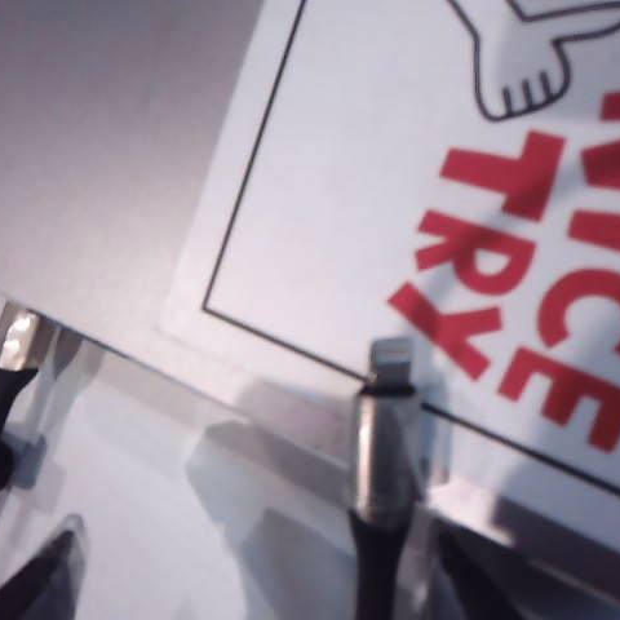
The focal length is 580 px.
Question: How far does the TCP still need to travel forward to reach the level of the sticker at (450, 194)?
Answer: The remaining forward travel before the fingers are even with the sticker at (450, 194) is 22 millimeters.

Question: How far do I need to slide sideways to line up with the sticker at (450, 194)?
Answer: To line the gripper up with the sticker at (450, 194), it needs to move 31 millimeters to the right.

